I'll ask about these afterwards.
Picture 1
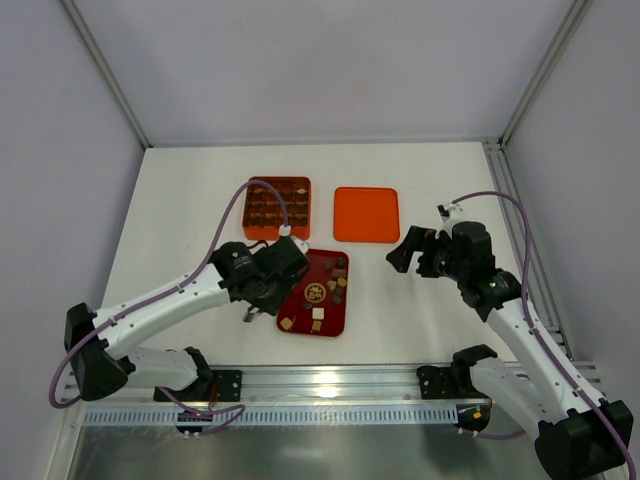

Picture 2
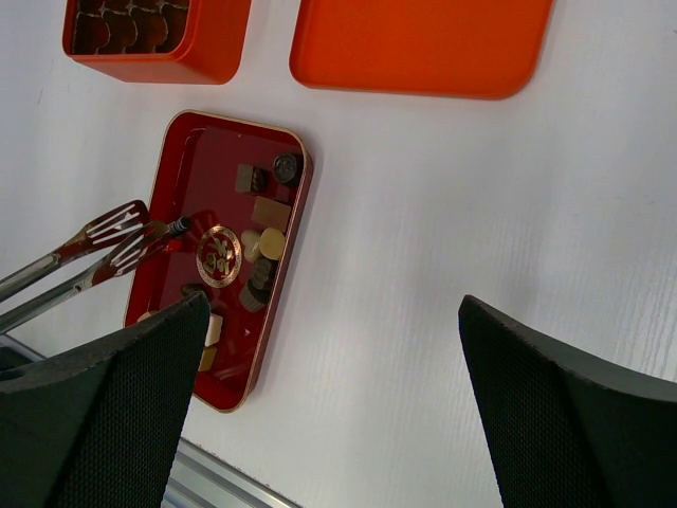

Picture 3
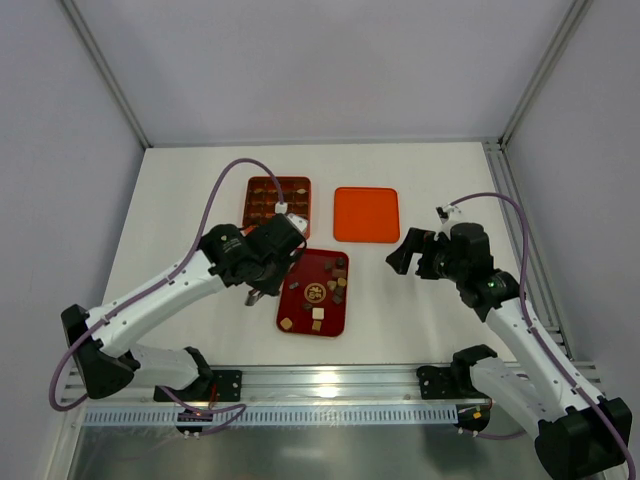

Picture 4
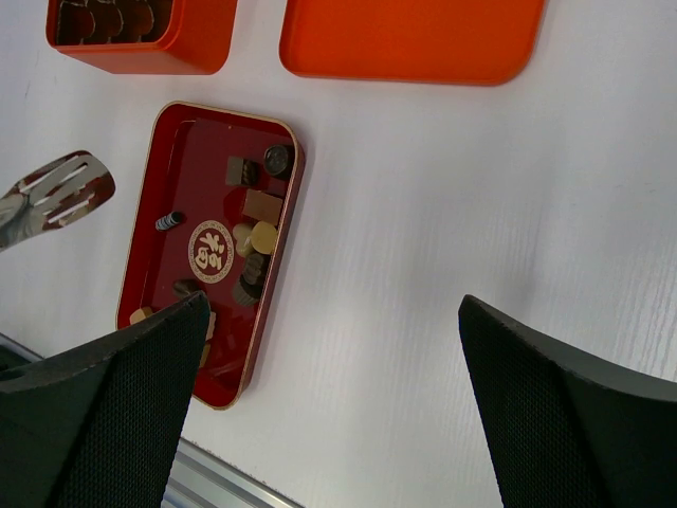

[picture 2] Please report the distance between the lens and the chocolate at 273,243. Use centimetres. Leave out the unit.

32.5

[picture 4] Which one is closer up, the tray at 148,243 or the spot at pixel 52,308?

tray at 148,243

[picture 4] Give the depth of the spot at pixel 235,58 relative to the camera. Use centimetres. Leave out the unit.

35.5

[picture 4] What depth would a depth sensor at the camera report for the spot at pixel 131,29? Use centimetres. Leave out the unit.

35.8

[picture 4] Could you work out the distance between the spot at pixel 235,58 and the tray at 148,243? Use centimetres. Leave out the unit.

19.0

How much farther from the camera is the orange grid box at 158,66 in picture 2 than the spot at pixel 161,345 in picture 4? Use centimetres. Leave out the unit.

24.5

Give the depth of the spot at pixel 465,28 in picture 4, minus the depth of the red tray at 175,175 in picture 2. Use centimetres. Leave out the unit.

-13.5

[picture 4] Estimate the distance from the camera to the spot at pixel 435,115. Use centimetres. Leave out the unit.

27.3

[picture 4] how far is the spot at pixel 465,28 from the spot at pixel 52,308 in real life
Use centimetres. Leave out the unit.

53.1

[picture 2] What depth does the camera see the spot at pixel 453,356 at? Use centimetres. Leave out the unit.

27.4

